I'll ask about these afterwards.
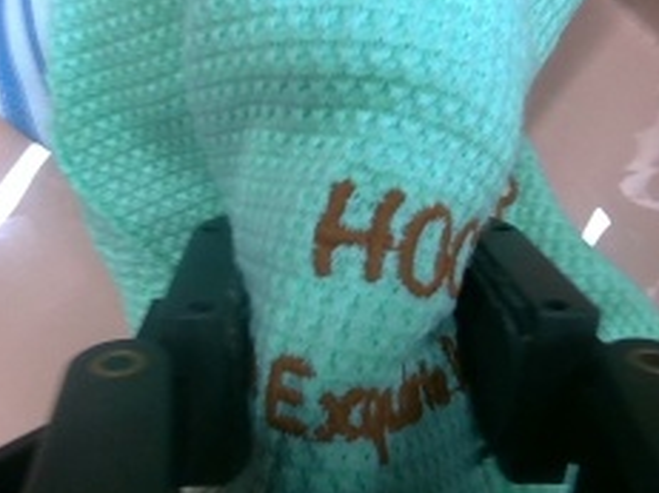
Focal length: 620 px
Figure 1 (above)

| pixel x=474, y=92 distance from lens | 75 mm |
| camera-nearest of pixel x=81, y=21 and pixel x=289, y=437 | pixel x=289, y=437 |
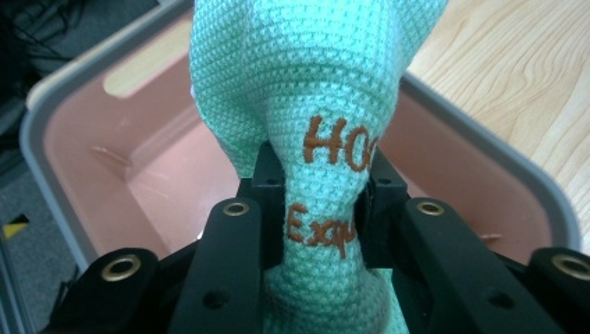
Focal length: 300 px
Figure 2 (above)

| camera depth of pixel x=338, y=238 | 75 mm |
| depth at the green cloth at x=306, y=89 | 73 mm |
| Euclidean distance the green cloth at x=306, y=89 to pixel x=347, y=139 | 15 mm |
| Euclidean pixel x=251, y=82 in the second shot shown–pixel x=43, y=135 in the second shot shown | 198 mm |
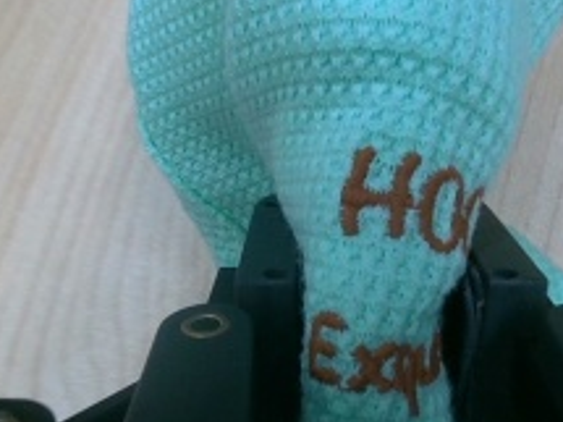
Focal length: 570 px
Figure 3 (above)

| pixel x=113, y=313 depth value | 134 mm |
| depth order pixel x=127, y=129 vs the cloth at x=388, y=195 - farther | pixel x=127, y=129 |
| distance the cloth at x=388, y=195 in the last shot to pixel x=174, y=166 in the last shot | 52 mm |
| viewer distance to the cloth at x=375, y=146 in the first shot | 73 mm |
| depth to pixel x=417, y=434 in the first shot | 79 mm |
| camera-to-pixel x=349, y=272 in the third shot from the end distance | 73 mm |
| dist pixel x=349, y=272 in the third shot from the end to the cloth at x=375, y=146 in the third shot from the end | 15 mm |
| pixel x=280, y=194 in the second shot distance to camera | 80 mm |
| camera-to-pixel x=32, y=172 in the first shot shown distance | 138 mm |
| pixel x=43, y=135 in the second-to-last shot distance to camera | 201 mm |
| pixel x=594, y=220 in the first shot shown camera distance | 155 mm |
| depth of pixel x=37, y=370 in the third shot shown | 134 mm |
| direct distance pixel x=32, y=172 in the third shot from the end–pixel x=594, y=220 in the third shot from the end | 134 mm |
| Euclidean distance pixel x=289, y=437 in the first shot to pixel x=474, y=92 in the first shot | 47 mm |
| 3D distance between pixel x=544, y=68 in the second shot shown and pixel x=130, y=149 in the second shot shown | 366 mm |
